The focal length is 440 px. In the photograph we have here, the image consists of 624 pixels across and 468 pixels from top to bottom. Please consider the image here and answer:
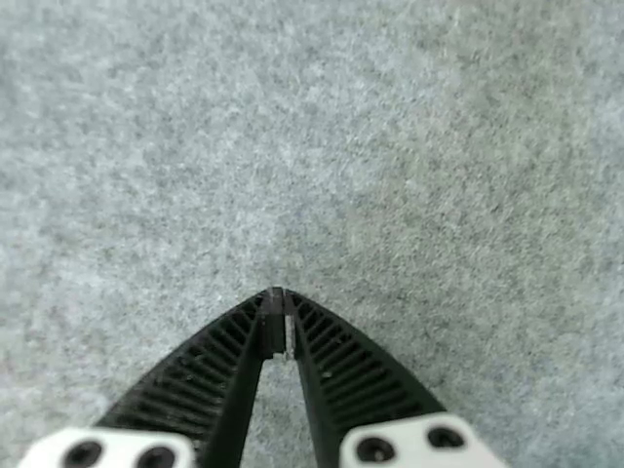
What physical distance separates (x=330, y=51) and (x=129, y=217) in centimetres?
7.4

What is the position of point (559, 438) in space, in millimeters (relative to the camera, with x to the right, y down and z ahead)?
(90, 73, 154)

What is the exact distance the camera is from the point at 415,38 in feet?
0.43

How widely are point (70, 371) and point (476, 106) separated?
0.475 feet

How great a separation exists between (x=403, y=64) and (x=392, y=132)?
0.064 feet

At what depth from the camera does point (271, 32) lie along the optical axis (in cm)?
12.4

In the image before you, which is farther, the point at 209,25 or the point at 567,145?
the point at 567,145

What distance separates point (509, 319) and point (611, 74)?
0.08 m

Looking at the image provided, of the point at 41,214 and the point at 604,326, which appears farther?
the point at 604,326

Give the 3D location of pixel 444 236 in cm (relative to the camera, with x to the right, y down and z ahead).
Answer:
(4.5, 0.2, 13.8)

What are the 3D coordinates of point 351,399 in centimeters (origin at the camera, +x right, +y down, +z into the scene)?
(1.0, 3.3, 8.6)

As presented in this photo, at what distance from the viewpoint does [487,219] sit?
0.14 m

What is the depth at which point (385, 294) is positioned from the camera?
140 mm

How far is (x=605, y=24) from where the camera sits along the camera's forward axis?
0.448 feet

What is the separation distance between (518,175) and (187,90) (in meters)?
0.10

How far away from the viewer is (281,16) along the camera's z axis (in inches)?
4.87

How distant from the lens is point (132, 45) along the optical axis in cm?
11.7

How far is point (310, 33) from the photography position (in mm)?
126

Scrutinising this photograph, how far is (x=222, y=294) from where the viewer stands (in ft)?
0.44

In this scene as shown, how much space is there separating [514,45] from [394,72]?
0.126 ft
